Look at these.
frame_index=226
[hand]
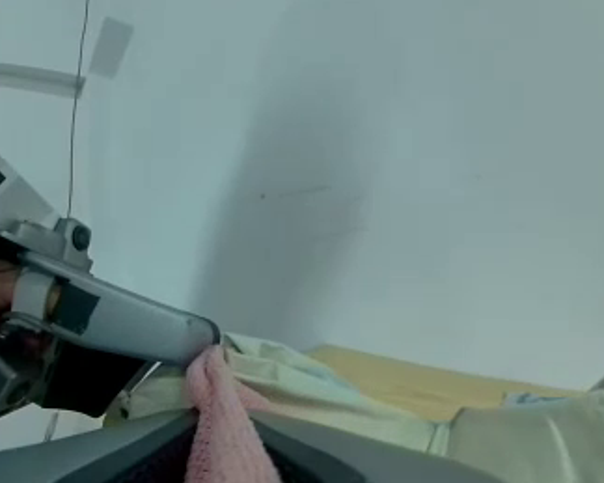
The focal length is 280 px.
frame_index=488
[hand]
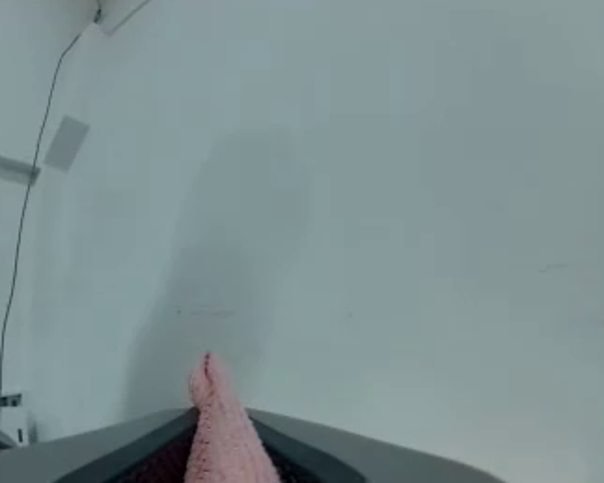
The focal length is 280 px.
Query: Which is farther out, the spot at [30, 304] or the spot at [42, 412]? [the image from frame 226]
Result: The spot at [42, 412]
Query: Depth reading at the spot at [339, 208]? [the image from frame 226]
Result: 442 mm
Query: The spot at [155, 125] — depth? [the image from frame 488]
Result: 639 mm
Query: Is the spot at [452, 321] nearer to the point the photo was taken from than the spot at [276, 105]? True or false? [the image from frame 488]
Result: True
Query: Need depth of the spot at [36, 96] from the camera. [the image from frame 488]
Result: 670 mm
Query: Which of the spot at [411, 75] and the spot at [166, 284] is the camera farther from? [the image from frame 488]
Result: The spot at [166, 284]
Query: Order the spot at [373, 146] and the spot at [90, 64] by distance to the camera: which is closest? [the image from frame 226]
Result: The spot at [373, 146]
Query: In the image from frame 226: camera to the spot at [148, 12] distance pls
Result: 662 mm
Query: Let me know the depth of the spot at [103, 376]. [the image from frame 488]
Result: 550 mm
